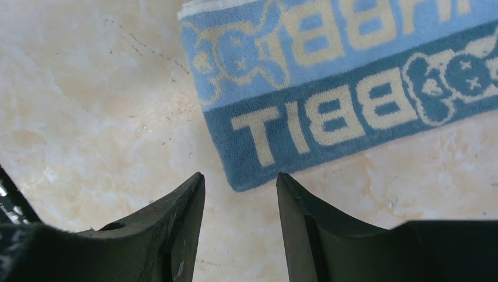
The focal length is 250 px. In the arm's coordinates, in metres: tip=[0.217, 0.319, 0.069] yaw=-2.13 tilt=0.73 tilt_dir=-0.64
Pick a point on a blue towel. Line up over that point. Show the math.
Blue towel: at (329, 76)
Spot straight below the gripper: (239, 160)
Offset right in the picture ≈ 0.064 m
Offset up in the picture ≈ 0.064 m
Picture right, in the arm's axes = (cos(yaw), sin(yaw)) = (cos(-2.13), sin(-2.13)) = (-0.531, -0.848)
Picture up, in the arm's axes = (-sin(yaw), cos(yaw)) = (0.848, -0.531)
Move = offset right · picture right + offset up · picture up = 0.064 · (-0.531, -0.848) + 0.064 · (0.848, -0.531) = (0.020, -0.088) m
Target = tip + move = (0.217, 0.319) + (0.020, -0.088) = (0.237, 0.231) m
Distance to move = √(0.020² + (-0.088)²) = 0.090 m
Lined up before moving (within 0.02 m)? 0.090 ≥ 0.02, so no
